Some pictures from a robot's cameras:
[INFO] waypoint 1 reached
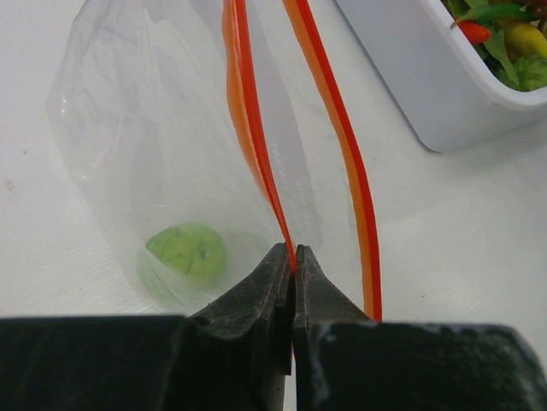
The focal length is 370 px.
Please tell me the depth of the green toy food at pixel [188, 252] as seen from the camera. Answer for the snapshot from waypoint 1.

35.1 cm

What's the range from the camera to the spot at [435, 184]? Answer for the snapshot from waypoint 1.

43.3 cm

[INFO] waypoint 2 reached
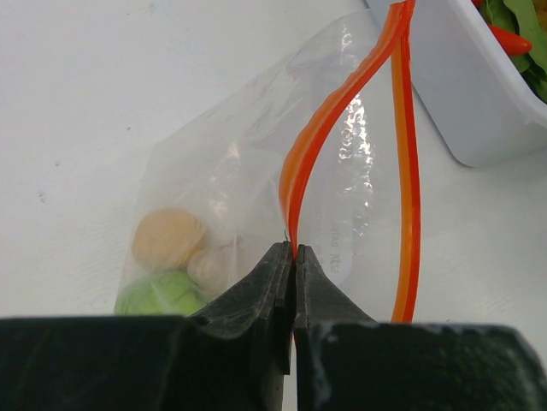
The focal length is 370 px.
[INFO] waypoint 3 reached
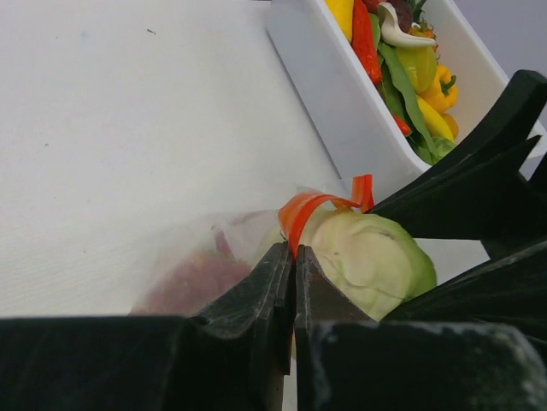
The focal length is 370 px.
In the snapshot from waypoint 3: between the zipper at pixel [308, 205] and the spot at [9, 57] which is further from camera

the spot at [9, 57]

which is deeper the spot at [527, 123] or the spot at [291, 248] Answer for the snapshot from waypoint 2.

the spot at [527, 123]

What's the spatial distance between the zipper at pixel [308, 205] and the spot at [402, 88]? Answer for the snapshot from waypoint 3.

36.3 cm

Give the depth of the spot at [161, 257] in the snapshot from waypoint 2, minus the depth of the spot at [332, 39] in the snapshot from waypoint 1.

-14.3 cm

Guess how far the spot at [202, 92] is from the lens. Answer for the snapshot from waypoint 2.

42.6 cm

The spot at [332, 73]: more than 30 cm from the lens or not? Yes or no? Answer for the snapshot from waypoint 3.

yes

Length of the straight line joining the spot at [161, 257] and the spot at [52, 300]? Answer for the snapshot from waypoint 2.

9.8 cm

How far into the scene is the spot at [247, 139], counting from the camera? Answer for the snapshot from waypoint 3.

50.2 cm

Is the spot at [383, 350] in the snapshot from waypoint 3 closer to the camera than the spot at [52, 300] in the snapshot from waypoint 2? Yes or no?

yes

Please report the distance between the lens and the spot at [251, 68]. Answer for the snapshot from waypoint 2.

44.2 cm

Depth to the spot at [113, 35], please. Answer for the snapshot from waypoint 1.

43.3 cm

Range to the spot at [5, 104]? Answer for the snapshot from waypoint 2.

40.1 cm

